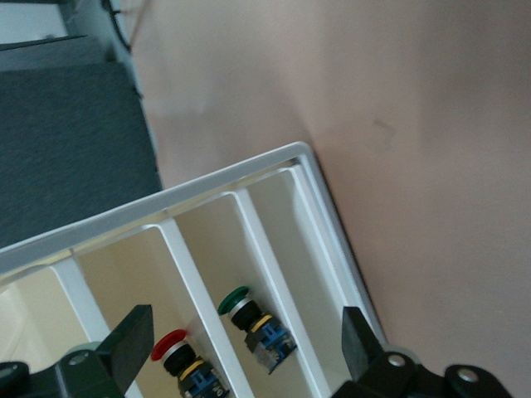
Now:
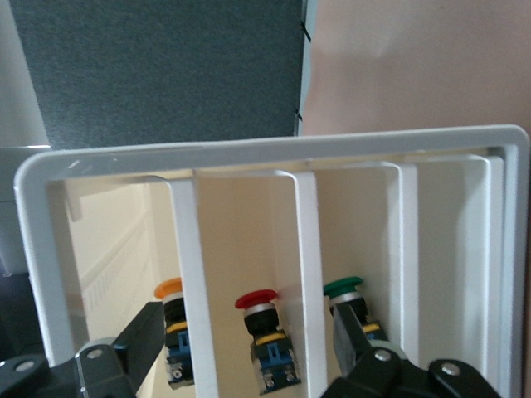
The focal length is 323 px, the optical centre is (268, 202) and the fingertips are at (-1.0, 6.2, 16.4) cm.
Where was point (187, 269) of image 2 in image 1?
[92, 331]
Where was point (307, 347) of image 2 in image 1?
[222, 362]
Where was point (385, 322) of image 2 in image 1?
[274, 310]
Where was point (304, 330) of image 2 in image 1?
[214, 349]
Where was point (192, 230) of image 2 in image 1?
[86, 297]
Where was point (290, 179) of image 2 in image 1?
[156, 228]
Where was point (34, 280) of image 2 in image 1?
out of view
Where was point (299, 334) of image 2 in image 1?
[214, 354]
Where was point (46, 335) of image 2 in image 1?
out of view
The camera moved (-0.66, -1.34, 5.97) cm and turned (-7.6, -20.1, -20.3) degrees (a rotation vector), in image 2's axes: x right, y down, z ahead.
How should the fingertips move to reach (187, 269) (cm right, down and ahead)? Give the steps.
Match in image 1: (92, 331)
Lens distortion: small
Without the rotation = (92, 331) rotated by (7.6, 20.1, 20.3) degrees = (200, 232)
Parallax in y = 232 - 269 = -37 px
Pixels from centre = 232 - 202 = 30 px
Depth = (focal length * move down - pixels from centre * move ahead) / parallax = (323 * (-1.34) - 30 * 5.97) / (-37) = (-432.82 - 179.1) / (-37) = -611.92 / (-37) = 16.5 cm
Right of the camera = (x - centre x) * depth / focal length = (187 - 268) * 16.5 / 323 = -4.1 cm
Down from the camera = (y - centre y) * depth / focal length = (269 - 202) * 16.5 / 323 = 3.4 cm
From the fingertips = (right, down, depth) - fingertips = (-4.1, 3.4, 16.5) - (-1.0, 6.2, 16.4) = (-3.1, -2.8, 0.1) cm
Is that point where the fingertips would close? no
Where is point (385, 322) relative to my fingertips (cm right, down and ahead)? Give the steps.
Match in image 1: (274, 310)
Lens distortion: small
Without the rotation = (274, 310) rotated by (7.6, 20.1, 20.3) degrees = (356, 284)
Parallax in y = 284 - 322 = -38 px
Pixels from centre = 284 - 202 = 82 px
Depth = (focal length * move down - pixels from centre * move ahead) / parallax = (323 * (-1.34) - 82 * 5.97) / (-38) = (-432.82 - 489.54) / (-38) = -922.36 / (-38) = 24.3 cm
Right of the camera = (x - centre x) * depth / focal length = (385 - 268) * 24.3 / 323 = 8.8 cm
Down from the camera = (y - centre y) * depth / focal length = (322 - 202) * 24.3 / 323 = 9.0 cm
From the fingertips = (right, down, depth) - fingertips = (8.8, 9.0, 24.3) - (-1.0, 6.2, 16.4) = (9.8, 2.8, 7.9) cm
Is that point where the fingertips would close? no
